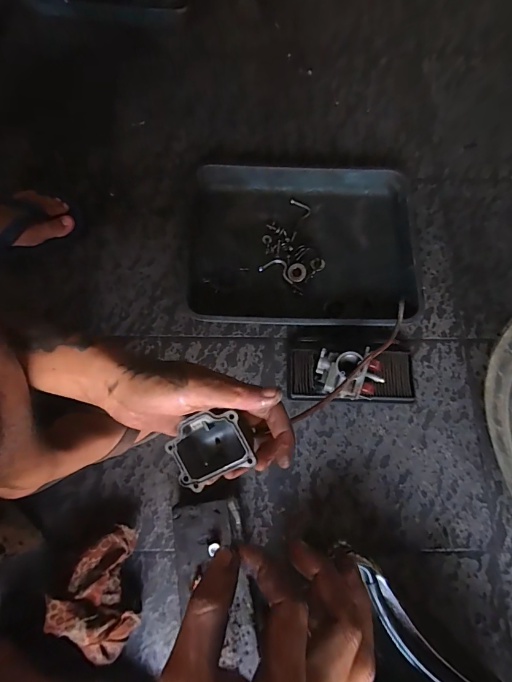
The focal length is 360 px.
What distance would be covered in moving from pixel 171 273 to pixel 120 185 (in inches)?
7.88

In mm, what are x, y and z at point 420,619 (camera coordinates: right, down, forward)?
(210, 355, 463)

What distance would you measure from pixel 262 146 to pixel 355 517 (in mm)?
623

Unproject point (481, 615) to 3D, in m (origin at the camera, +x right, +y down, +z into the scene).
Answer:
(0.291, 0.354, 0.467)

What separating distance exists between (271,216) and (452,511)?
523mm

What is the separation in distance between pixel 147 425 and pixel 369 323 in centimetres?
35.5

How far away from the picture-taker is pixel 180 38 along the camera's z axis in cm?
69.9

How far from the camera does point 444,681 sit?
43.1 centimetres

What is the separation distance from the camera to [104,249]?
598 mm

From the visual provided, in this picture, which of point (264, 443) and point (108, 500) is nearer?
point (264, 443)

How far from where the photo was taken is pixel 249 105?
68.0 centimetres

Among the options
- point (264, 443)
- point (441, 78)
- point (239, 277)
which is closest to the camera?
point (264, 443)

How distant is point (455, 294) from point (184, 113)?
1.911ft

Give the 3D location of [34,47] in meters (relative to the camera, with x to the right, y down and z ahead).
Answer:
(-0.444, -0.589, 0.727)

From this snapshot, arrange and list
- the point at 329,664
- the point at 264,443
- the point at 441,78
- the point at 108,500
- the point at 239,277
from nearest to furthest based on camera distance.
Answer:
1. the point at 329,664
2. the point at 264,443
3. the point at 108,500
4. the point at 239,277
5. the point at 441,78

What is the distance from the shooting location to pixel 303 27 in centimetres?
70.3

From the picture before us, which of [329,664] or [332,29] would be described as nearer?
[329,664]

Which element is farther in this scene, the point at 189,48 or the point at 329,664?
the point at 189,48

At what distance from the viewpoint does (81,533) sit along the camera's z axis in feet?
1.598

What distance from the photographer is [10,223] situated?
0.563 metres

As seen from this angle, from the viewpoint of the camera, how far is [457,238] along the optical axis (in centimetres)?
61.2

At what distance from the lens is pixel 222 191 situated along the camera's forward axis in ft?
2.012

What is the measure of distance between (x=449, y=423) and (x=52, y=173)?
78.2 cm
